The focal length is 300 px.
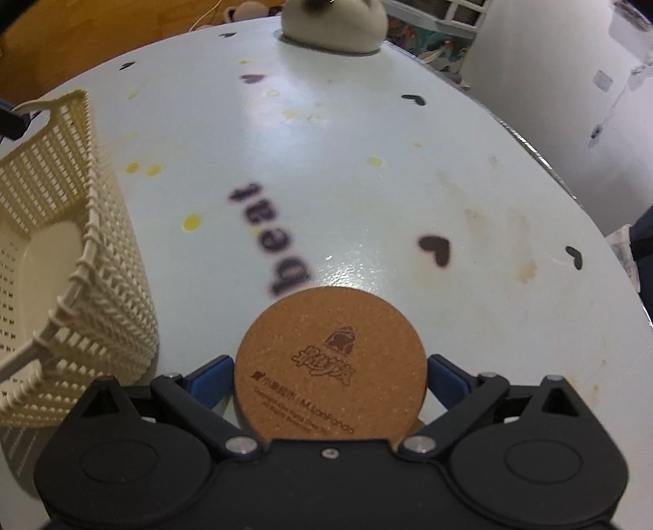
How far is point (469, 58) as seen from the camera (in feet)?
2.697

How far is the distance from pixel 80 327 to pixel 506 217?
304mm

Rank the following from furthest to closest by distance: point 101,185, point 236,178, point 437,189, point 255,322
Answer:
point 437,189 → point 236,178 → point 255,322 → point 101,185

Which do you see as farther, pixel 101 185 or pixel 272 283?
pixel 272 283

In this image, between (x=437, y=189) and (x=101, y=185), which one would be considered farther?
(x=437, y=189)

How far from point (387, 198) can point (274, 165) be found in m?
0.094

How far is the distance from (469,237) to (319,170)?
13.2 centimetres

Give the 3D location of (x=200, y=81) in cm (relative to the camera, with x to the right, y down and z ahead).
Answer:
(-16.4, -25.0, 28.8)

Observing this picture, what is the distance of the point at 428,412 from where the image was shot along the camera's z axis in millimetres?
152

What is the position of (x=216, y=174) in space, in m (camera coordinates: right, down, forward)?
(-0.093, -0.087, 0.218)

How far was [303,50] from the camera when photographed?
35.2 centimetres

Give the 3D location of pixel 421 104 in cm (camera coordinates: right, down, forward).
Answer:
(10.8, -21.7, 31.1)

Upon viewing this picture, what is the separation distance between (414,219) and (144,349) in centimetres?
20.0

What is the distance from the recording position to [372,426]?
0.116m

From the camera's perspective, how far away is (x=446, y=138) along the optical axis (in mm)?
283

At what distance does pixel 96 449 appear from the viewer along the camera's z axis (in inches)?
1.68

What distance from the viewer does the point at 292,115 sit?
0.867ft

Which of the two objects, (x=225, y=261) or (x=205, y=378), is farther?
(x=225, y=261)

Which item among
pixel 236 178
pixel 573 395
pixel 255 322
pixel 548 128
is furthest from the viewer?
pixel 548 128

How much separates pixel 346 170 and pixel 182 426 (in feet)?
0.723

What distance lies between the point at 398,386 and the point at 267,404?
0.187 ft

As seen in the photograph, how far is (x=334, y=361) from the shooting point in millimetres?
132

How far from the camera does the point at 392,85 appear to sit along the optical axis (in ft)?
1.068
